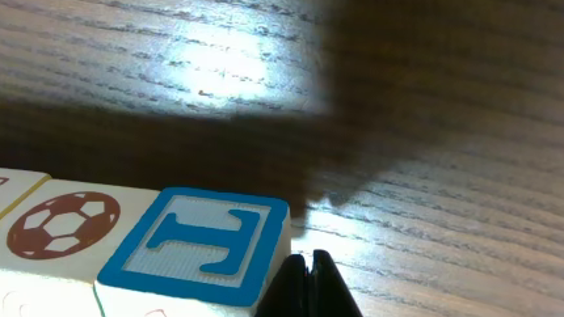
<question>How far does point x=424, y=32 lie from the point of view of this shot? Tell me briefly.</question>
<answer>Roughly 80mm.</answer>
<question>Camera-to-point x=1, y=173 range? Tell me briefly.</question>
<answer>The depth is 112mm.</answer>
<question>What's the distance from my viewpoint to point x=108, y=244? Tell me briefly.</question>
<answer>The camera is 90mm from point x=108, y=244.</answer>
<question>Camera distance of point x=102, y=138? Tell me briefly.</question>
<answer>Around 109mm.</answer>
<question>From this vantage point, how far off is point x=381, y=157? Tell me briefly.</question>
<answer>Looks like 97mm.</answer>
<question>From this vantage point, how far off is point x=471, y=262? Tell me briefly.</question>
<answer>Roughly 107mm.</answer>
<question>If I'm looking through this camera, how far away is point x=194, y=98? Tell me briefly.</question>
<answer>Roughly 98mm from the viewpoint.</answer>
